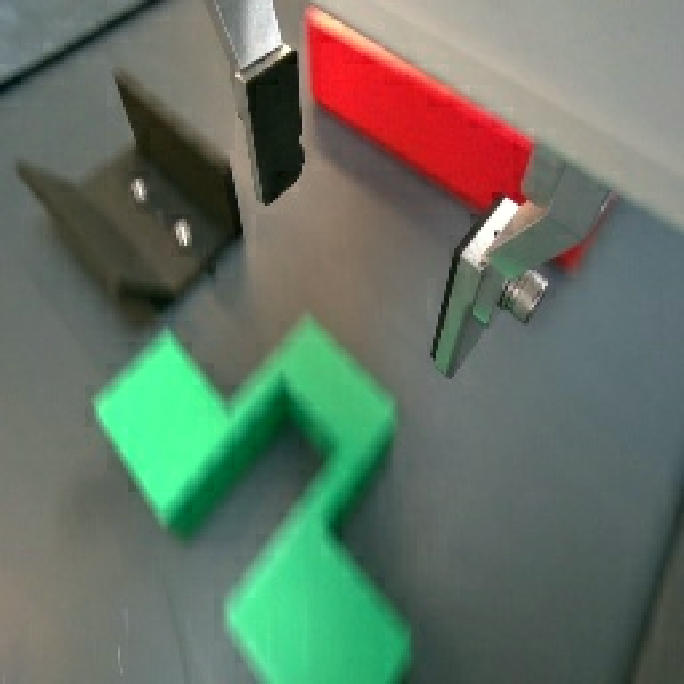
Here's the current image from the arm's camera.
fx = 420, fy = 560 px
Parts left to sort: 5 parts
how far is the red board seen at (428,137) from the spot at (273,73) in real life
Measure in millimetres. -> Roughly 176 mm
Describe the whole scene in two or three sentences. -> A gripper with two metal fingers reaches over a dark grey surface. Below it lies a bright green angular piece with several bends, and a black bracket-like part with two shiny screws sits to the left. A flat red piece is partly hidden behind the gripper at the upper right.
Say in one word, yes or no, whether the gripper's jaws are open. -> Yes
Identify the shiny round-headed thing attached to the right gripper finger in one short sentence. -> It is a metal screw.
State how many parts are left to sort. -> 5 parts
